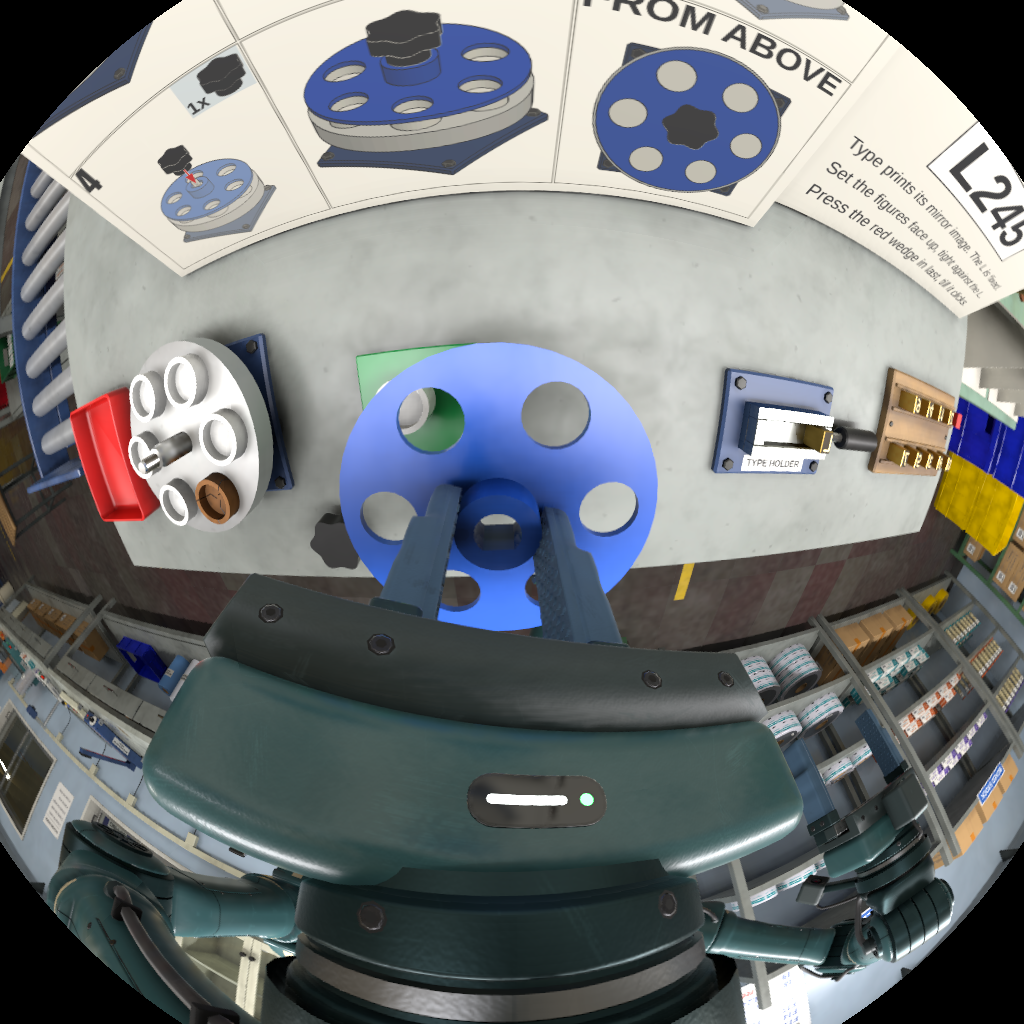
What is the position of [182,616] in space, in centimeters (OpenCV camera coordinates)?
(-202.3, 64.1, 154.3)

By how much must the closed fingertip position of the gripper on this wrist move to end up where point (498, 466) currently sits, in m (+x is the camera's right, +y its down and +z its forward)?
(0.000, -0.020, -0.009)

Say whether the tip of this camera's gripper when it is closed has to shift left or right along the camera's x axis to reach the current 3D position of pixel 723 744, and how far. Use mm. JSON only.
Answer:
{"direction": "right", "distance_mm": 44}

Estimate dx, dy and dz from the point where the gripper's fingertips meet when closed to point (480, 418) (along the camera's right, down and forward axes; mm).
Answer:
(-6, -37, -18)

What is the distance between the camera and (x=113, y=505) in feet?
0.798

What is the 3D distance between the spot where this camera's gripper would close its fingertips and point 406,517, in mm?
136

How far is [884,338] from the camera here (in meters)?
0.187

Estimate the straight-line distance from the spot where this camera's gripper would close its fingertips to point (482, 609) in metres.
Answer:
0.055

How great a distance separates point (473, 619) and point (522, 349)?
0.131m

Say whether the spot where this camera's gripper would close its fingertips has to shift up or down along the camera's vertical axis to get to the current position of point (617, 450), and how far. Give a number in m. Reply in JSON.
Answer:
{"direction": "up", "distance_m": 0.027}

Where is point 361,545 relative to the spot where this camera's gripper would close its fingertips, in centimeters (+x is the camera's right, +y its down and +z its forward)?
(-6.4, 1.3, 0.7)

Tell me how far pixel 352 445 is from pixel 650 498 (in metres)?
0.128

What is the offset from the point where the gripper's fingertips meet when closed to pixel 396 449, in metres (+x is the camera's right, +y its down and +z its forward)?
(-0.040, -0.027, -0.014)

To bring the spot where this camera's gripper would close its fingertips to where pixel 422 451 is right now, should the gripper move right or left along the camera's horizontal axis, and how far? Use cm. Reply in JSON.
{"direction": "left", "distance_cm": 3.0}

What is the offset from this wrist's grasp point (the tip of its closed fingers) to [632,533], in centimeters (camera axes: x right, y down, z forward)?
(6.1, 0.8, 0.8)

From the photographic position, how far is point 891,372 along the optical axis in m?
0.196

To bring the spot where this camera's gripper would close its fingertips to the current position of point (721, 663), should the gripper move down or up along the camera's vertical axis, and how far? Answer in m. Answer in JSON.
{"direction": "down", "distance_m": 0.033}

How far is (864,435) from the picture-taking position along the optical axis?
8.23 inches

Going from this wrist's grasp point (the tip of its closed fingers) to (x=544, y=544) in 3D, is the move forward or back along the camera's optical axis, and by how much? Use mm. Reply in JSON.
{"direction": "back", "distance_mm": 19}

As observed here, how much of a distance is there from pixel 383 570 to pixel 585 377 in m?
0.124
